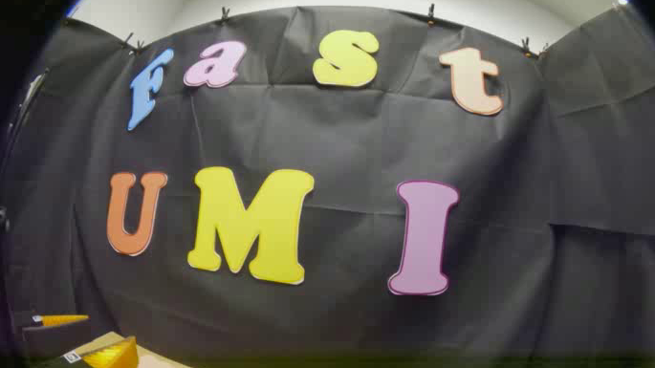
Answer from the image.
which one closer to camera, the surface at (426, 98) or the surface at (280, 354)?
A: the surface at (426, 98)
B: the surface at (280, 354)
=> B
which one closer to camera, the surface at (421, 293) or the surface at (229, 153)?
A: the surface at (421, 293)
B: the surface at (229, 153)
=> A
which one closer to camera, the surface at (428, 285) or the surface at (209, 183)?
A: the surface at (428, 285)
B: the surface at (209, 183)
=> A
